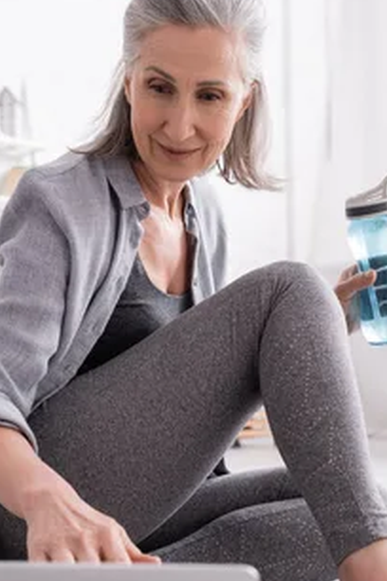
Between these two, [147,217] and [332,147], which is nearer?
[147,217]

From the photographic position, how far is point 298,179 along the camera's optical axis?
19.2ft

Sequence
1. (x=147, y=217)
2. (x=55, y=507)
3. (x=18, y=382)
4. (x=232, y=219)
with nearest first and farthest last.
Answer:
1. (x=55, y=507)
2. (x=18, y=382)
3. (x=147, y=217)
4. (x=232, y=219)

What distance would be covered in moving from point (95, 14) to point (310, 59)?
120 cm

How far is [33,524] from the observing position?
0.86 meters

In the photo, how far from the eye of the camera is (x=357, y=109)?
18.6 ft

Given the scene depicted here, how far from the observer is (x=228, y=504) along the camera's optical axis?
4.61 feet

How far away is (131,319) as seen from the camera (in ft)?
4.21

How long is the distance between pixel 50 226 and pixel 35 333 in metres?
0.11

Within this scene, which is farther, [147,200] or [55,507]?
[147,200]

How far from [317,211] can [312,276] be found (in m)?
4.78

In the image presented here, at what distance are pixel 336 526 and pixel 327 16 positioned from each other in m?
5.00

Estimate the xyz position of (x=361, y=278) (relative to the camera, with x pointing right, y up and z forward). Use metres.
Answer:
(0.19, 0.01, 1.36)

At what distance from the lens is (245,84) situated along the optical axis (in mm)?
1262

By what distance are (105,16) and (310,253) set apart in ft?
4.92

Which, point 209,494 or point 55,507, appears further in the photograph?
point 209,494

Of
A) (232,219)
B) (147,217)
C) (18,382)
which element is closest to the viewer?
(18,382)

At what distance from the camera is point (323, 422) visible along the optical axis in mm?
1075

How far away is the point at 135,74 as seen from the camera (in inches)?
48.0

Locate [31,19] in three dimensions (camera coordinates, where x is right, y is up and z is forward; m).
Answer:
(-0.64, 1.06, 4.91)

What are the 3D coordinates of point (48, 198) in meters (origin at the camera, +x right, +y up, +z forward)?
(-0.13, 0.08, 1.15)

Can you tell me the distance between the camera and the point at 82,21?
5.09 meters

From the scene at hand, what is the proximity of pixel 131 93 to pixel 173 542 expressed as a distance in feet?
1.69
